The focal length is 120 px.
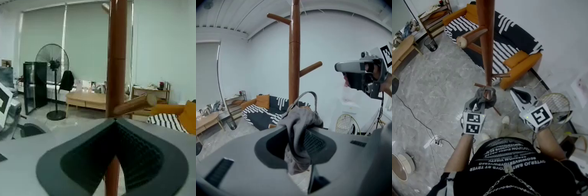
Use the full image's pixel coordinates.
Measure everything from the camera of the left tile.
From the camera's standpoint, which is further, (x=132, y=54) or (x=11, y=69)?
(x=11, y=69)

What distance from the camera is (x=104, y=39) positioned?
7.102 ft

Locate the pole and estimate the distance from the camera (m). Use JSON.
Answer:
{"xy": [117, 8], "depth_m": 0.135}

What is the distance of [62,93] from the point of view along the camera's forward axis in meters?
2.693

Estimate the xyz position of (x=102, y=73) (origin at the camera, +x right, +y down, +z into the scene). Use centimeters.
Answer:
(9.0, -46.9, 239.3)

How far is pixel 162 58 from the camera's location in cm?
184.1

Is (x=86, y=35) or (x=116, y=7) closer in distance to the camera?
(x=116, y=7)

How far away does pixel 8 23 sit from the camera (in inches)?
108.97

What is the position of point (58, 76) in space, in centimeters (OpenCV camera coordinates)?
(-81.7, -40.8, 254.4)

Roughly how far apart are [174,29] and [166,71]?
2.464ft

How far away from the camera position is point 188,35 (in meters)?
1.513

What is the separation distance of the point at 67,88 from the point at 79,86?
0.239 m

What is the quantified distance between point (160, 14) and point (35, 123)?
7.532 ft

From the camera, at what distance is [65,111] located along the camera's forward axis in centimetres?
242.1

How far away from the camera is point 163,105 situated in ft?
5.351

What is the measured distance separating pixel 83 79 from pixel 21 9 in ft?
8.267

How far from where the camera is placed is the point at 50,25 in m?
2.434

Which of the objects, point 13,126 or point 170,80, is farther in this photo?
point 170,80
